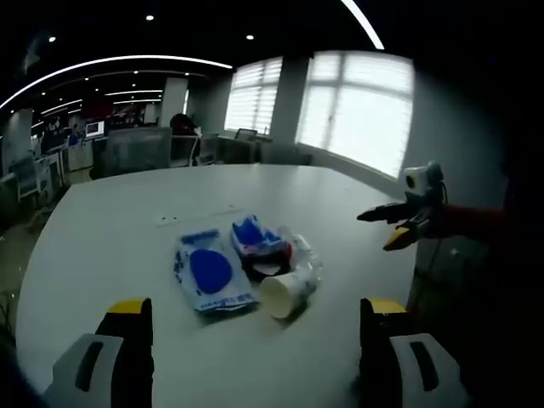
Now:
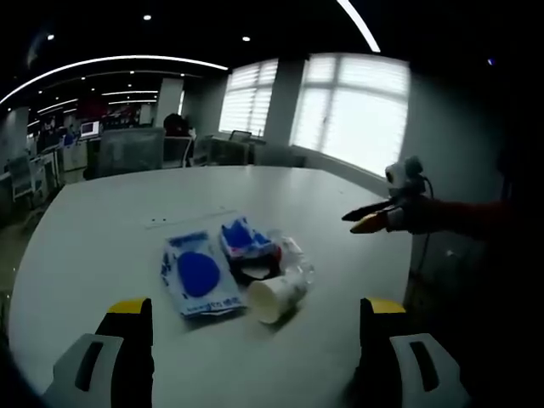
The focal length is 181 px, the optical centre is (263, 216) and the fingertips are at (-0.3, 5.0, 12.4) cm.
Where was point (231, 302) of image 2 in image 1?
[244, 298]
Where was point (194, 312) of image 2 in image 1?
[208, 308]
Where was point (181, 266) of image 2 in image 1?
[193, 263]
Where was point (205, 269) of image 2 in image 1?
[217, 266]
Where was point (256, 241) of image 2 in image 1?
[267, 239]
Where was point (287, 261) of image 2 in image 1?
[297, 258]
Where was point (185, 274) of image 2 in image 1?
[198, 272]
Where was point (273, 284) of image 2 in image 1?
[284, 280]
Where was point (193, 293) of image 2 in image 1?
[206, 290]
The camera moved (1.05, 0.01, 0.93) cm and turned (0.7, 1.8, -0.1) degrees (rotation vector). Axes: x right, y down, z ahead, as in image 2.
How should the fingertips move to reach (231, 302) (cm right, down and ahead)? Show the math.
Match in image 1: (244, 298)
Lens distortion: small
Corrected for the turn = (244, 298) rotated by (-0.7, -1.8, 0.1) degrees = (238, 301)
Shift in x = 238 - 231 = 7 px, too small to triangulate
Depth ≈ 26.6 cm
Right of the camera ≈ -5.2 cm
Down from the camera ≈ 13.9 cm
From the fingertips = (right, down, depth) - fingertips = (-5.2, 13.9, 26.6) - (-0.3, 5.0, 12.4) = (-4.9, 8.9, 14.2) cm
Is that point where the fingertips would close? no
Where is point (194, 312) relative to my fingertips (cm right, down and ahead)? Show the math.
Match in image 1: (208, 308)
Lens distortion: too large to triangulate
Depth ≈ 22.8 cm
Right of the camera ≈ -10.4 cm
Down from the camera ≈ 14.3 cm
From the fingertips = (right, down, depth) - fingertips = (-10.4, 14.3, 22.8) - (-0.3, 5.0, 12.4) = (-10.1, 9.3, 10.4) cm
Is that point where the fingertips would close? no
